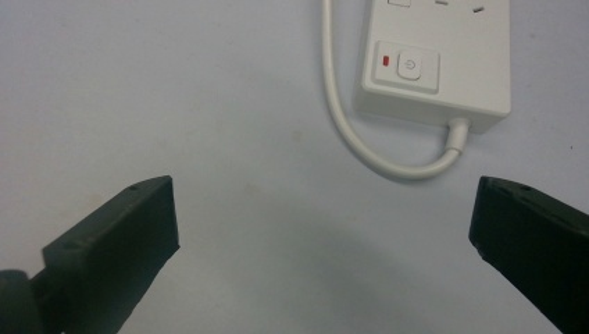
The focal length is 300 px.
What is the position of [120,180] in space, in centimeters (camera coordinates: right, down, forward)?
(-9.9, 0.8, 17.2)

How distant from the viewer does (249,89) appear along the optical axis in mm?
191

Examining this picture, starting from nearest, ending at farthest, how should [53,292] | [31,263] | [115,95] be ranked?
[53,292] < [31,263] < [115,95]

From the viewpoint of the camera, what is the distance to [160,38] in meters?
0.199

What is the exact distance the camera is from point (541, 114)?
0.194 m

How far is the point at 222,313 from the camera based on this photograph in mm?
154

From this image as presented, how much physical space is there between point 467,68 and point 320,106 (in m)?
0.087

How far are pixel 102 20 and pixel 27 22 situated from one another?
4.8 centimetres

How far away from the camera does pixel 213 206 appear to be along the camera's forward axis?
0.170m

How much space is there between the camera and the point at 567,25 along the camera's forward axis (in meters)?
0.214

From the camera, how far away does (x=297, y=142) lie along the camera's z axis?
0.597 feet

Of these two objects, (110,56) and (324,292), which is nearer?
(324,292)

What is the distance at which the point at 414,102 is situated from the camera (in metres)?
0.170

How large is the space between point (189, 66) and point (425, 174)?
160mm

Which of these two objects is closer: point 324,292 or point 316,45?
point 324,292

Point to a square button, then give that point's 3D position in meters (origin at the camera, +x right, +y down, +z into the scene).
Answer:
[410, 67], at (0.065, -0.055, 0.169)

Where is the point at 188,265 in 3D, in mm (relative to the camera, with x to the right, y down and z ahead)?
(-56, 52, 160)

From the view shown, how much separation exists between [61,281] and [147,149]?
134 mm
